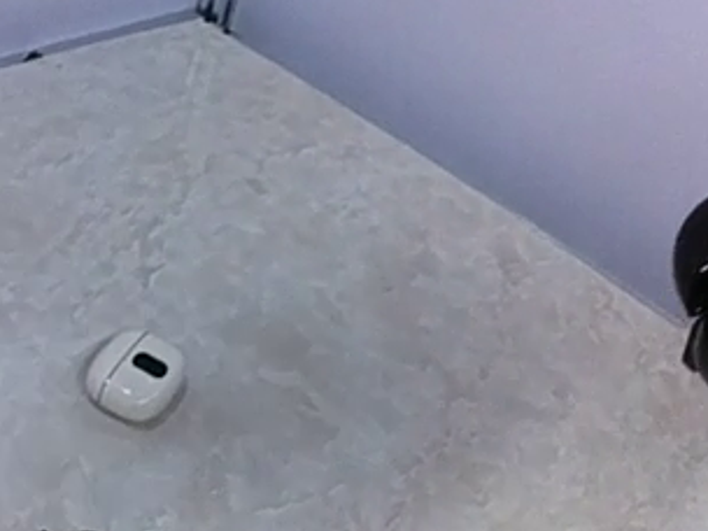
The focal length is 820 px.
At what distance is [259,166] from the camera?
637 millimetres

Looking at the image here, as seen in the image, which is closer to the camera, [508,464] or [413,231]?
[508,464]

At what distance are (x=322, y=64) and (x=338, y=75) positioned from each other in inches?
0.93

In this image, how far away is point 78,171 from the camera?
559 millimetres

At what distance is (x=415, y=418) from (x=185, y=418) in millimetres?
137

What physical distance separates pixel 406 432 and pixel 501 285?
7.31 inches

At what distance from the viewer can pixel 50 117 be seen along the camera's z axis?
59.8 centimetres

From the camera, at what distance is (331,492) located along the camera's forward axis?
0.420 metres

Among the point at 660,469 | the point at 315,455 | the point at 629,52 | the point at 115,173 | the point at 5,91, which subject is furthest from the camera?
the point at 629,52

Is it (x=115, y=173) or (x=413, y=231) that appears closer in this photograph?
(x=115, y=173)

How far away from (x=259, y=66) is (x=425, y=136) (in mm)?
178

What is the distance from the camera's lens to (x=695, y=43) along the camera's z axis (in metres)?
0.635

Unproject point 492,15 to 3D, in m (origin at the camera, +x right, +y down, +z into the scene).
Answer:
(0.129, -0.229, 0.728)

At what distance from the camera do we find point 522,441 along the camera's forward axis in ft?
1.618

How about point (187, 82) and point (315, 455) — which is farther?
point (187, 82)

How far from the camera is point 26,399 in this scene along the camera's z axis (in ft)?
1.312

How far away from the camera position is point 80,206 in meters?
0.531

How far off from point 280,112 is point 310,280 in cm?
22.4

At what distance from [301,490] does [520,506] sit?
13.0 cm

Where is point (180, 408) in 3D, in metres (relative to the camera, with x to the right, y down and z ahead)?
(-0.092, 0.077, 0.430)

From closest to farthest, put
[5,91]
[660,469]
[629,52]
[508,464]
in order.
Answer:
[508,464]
[660,469]
[5,91]
[629,52]

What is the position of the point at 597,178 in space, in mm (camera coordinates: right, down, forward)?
(223, -79, 729)

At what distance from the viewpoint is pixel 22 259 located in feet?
1.555
